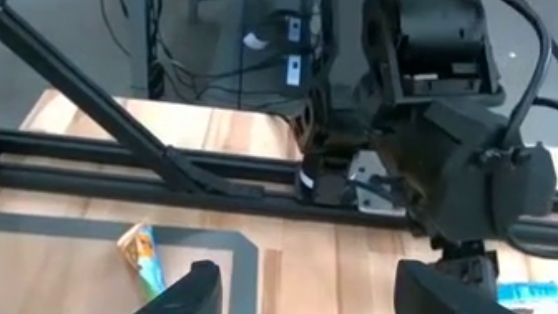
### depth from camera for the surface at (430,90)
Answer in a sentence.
I'd say 34.9cm.

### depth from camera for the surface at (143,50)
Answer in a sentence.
I'd say 165.0cm.

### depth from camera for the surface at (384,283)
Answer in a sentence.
I'd say 51.3cm.

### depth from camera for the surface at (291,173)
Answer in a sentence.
I'd say 59.7cm.

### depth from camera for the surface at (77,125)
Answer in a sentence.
I'd say 64.8cm.

